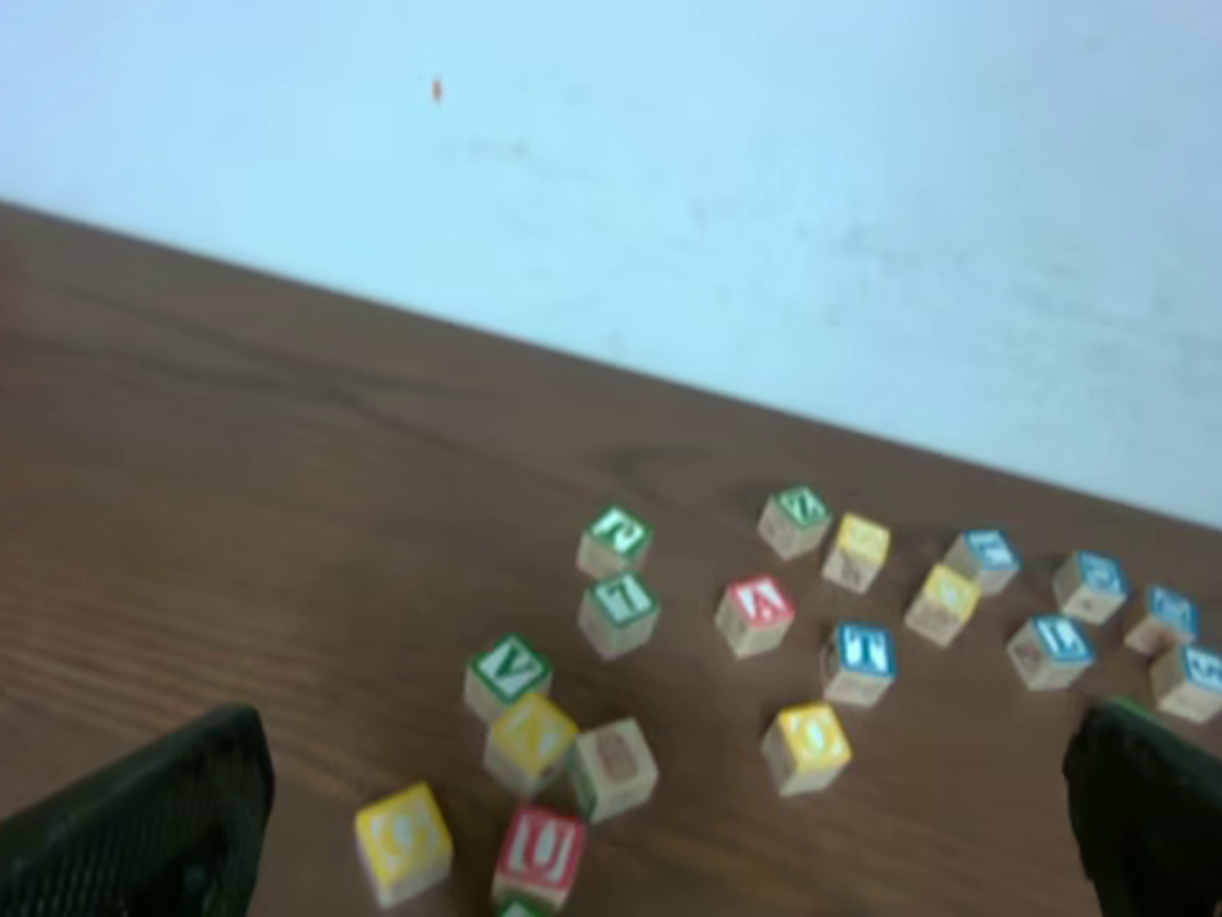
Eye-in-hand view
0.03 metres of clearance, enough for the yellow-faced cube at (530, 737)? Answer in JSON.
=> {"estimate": false}
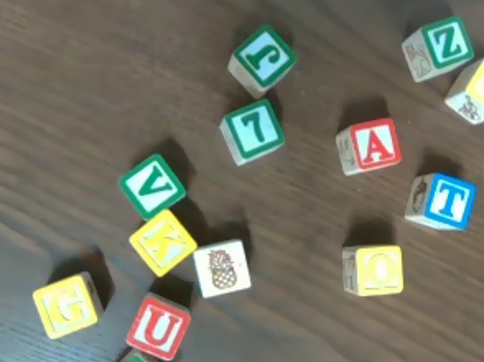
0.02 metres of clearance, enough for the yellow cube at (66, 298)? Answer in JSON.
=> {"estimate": false}
